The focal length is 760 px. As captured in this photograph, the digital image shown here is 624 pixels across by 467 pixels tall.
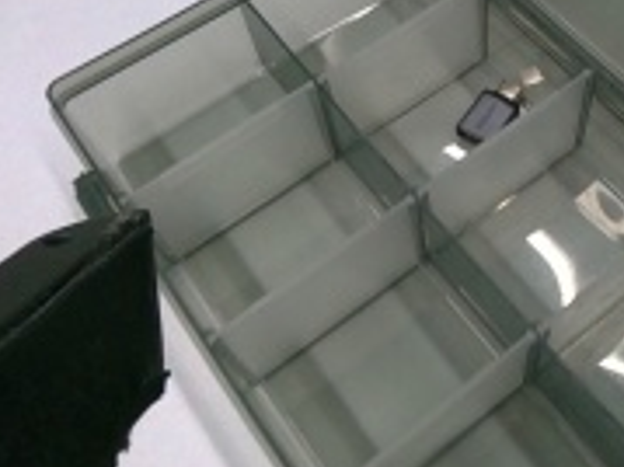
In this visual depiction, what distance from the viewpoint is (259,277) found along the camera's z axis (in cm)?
24.3

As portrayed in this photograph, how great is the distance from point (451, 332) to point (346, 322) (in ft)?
0.103

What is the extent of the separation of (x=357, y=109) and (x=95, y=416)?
0.174 m

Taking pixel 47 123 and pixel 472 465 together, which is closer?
pixel 472 465

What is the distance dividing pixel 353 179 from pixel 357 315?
47mm

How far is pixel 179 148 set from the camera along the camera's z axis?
270 millimetres

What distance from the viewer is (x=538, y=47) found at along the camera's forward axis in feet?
0.756

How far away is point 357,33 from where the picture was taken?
27.7 cm

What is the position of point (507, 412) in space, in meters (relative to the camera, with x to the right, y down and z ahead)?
(0.055, 0.050, 0.209)

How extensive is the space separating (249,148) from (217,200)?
0.067ft

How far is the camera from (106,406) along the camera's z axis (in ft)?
0.269

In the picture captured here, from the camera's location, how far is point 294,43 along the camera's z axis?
0.274 m

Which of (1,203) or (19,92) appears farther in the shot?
(19,92)

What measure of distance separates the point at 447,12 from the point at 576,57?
1.70 inches

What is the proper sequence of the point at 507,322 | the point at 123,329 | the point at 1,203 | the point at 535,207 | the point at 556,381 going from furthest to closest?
the point at 1,203 → the point at 535,207 → the point at 507,322 → the point at 556,381 → the point at 123,329

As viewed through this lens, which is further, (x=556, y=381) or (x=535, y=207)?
(x=535, y=207)

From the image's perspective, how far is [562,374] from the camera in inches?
7.14

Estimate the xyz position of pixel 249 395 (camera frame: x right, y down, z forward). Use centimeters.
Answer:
(-1.4, 4.0, 19.7)

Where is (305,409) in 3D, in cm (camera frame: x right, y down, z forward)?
(-0.1, 5.0, 22.3)

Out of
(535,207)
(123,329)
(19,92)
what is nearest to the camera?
(123,329)

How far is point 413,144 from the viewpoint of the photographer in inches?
9.94

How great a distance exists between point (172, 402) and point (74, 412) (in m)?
0.159

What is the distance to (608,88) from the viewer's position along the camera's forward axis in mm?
204
